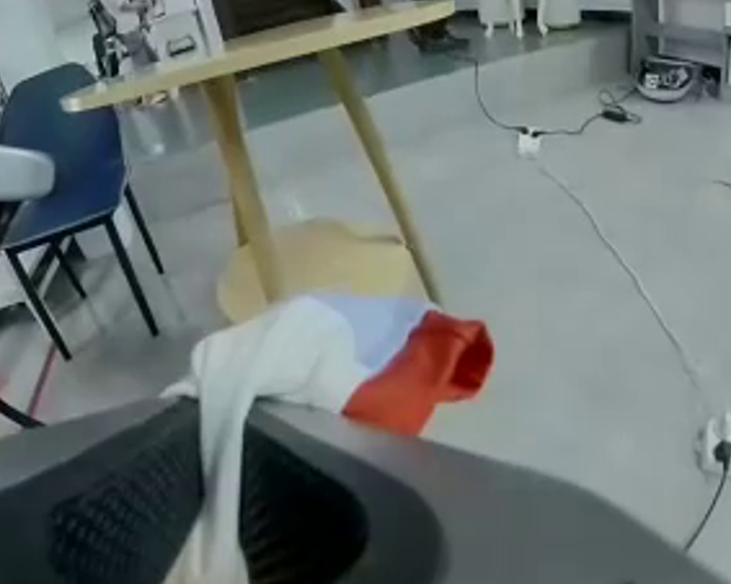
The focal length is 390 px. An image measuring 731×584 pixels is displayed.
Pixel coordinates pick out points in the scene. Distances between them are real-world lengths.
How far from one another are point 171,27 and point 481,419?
366.0 centimetres

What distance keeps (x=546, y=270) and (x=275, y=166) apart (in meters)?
1.260

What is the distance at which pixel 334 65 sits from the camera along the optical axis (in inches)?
21.86

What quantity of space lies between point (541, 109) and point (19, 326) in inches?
106.87

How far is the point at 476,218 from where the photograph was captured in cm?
136.9

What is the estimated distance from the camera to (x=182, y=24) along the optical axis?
2661 mm

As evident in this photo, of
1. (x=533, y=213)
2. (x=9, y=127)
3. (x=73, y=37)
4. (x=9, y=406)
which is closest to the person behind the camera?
(x=9, y=406)

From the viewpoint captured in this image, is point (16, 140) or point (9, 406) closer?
point (9, 406)

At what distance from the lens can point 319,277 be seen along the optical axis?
0.740 m

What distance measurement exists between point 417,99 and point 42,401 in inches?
78.92

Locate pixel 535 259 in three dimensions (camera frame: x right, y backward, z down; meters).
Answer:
(0.493, -1.172, -0.079)

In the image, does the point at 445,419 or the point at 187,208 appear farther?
the point at 187,208

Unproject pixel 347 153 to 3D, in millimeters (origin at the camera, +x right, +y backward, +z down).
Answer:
(-65, -1891, -678)

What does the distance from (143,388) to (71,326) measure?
47.3 centimetres

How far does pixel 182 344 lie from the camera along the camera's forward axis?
3.370 ft

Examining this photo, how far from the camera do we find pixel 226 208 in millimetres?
1675

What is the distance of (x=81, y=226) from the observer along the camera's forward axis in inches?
31.05

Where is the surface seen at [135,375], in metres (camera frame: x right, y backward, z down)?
(-0.598, -0.939, 0.255)

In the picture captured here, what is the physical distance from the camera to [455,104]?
6.407 ft

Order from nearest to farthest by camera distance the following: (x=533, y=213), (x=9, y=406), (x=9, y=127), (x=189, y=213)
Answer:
(x=9, y=406)
(x=9, y=127)
(x=533, y=213)
(x=189, y=213)

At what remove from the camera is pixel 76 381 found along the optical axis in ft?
2.989

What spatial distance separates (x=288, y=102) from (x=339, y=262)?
61.41 inches

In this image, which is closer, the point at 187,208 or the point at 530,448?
the point at 530,448
